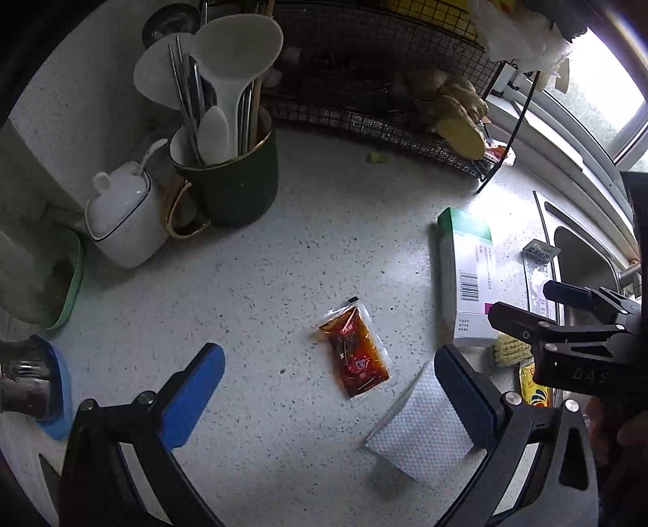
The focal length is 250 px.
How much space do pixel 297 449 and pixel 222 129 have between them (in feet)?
0.742

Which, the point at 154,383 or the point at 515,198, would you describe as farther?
the point at 515,198

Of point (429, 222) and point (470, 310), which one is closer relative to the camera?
point (470, 310)

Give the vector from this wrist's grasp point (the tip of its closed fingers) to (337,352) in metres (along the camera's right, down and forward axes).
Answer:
(0.008, 0.026, 0.053)

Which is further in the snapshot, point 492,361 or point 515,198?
point 515,198

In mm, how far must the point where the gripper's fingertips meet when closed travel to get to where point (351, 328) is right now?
62

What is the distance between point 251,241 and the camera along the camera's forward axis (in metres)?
0.215

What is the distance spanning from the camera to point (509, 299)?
22.4cm

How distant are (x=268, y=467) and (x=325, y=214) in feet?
0.761

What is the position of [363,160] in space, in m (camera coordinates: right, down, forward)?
(0.040, -0.129, 0.262)

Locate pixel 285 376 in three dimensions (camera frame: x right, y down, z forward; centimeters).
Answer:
(-3.4, 8.1, 18.0)

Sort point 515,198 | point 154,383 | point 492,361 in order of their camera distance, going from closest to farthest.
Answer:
1. point 154,383
2. point 492,361
3. point 515,198

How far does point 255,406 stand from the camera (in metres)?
0.168

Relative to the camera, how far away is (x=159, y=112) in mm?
198

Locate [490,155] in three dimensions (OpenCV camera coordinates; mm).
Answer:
(191, -138, 221)

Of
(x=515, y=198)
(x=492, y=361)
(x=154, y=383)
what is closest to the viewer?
(x=154, y=383)

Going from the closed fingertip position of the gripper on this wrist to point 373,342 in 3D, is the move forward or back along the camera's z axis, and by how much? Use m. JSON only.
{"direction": "forward", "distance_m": 0.061}

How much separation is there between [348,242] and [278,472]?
21.1cm

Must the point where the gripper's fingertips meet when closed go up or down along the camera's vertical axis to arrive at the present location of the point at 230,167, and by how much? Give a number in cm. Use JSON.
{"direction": "up", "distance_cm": 10.5}

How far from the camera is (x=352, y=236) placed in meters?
0.226

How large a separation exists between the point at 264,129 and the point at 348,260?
134 mm

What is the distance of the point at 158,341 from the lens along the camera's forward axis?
174mm

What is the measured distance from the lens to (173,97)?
0.440ft

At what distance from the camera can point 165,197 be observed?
0.149m

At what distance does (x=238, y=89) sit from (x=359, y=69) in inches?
6.82

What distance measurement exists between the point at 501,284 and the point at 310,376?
22.5 centimetres

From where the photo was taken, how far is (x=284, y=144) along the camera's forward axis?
0.850 feet
